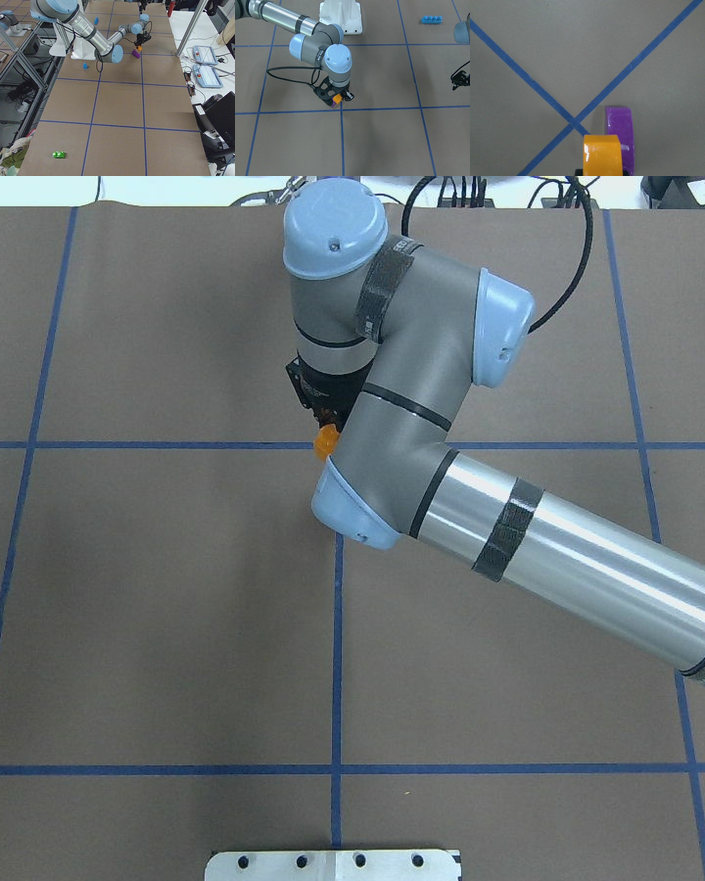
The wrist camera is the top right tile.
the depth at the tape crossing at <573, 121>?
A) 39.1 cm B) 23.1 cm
B
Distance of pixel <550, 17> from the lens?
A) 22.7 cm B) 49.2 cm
A
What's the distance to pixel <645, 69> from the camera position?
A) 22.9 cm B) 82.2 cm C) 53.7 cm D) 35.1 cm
A
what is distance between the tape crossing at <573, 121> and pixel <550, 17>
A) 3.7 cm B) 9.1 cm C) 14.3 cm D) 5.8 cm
C
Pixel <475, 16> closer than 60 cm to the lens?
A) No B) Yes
B
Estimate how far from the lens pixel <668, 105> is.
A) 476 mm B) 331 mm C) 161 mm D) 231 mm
D
